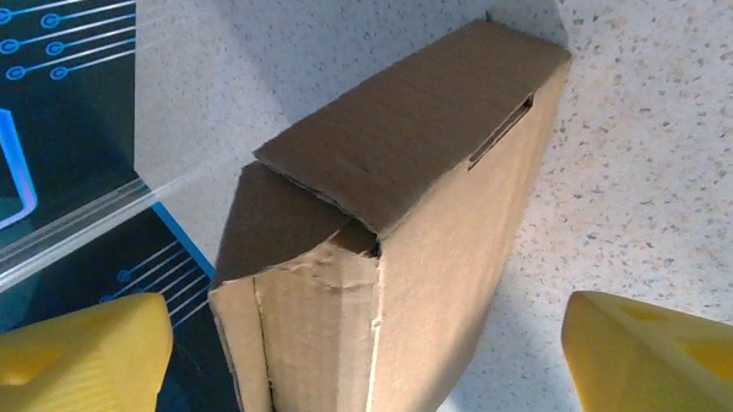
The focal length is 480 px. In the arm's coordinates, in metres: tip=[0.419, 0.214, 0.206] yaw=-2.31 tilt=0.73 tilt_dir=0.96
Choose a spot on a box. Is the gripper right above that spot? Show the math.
Box: at (374, 217)
Spot straight below the gripper: (644, 49)
Offset right in the picture ≈ -0.027 m
Offset up in the picture ≈ -0.011 m
Picture right, in the arm's axes = (cos(yaw), sin(yaw)) = (cos(-2.31), sin(-2.31)) = (-0.674, -0.739)
Picture up, in the arm's axes = (-sin(yaw), cos(yaw)) = (0.739, -0.674)
Move = offset right × picture right + offset up × picture up = -0.027 × (-0.674, -0.739) + (-0.011) × (0.739, -0.674) = (0.010, 0.027) m
Goal = tip + move = (0.419, 0.214) + (0.010, 0.027) = (0.429, 0.241) m
Length of the move = √(0.010² + 0.027²) = 0.029 m
Lined up (within 0.02 m)? 0.029 ≥ 0.02, so no
